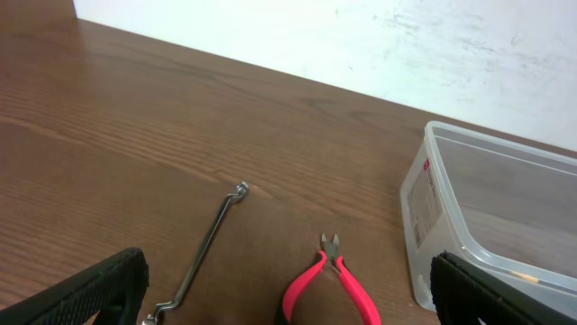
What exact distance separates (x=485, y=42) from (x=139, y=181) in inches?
22.33

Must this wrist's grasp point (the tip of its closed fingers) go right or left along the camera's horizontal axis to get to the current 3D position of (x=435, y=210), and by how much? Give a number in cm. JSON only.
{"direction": "right", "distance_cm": 13.0}

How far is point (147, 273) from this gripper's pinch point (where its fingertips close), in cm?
4.8

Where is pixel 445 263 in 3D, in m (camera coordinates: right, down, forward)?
(0.047, 0.030, 0.088)

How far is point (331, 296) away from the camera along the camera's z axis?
0.26m

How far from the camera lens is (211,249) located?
26.8 centimetres

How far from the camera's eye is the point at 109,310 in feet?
0.27

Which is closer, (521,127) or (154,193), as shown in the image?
(154,193)

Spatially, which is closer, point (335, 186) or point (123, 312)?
point (123, 312)

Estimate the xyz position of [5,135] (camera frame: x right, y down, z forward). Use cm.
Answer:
(-31.7, -3.1, 32.3)

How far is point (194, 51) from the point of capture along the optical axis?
591 mm

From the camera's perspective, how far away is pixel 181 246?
0.865 ft

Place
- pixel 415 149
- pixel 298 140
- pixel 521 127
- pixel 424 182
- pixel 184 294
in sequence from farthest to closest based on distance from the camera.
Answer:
1. pixel 521 127
2. pixel 415 149
3. pixel 298 140
4. pixel 424 182
5. pixel 184 294

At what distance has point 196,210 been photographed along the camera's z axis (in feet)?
0.97

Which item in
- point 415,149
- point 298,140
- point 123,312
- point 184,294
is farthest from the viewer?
point 415,149

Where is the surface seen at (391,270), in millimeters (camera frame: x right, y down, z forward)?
(100, 106, 289)

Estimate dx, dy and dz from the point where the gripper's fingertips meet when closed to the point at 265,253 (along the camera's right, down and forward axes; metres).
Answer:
(-0.023, 0.051, 0.180)

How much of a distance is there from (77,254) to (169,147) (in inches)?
6.16

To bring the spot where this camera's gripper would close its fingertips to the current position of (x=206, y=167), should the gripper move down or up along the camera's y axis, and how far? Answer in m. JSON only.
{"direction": "up", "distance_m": 0.029}

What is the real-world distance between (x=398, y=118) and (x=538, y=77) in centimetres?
24.7

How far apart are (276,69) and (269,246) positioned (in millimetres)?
400

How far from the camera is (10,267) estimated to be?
222 mm

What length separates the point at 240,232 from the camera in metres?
0.29

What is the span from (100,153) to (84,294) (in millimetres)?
315

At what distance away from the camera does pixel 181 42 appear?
0.58 metres

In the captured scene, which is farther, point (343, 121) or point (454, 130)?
point (343, 121)

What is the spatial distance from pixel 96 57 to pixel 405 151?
54.1 centimetres
